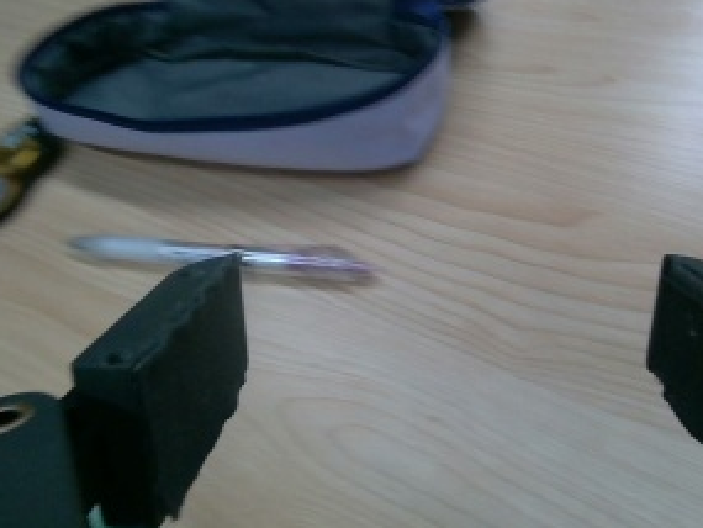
| pixel column 420, row 166 observed depth | 10.1 in |
| lens-to-pixel column 240, row 11 distance | 12.6 in |
| depth reading for pixel column 60, row 312 | 9.6 in |
| pixel column 299, row 55 camera depth | 12.3 in |
| pixel column 558, row 336 range from camera | 7.4 in |
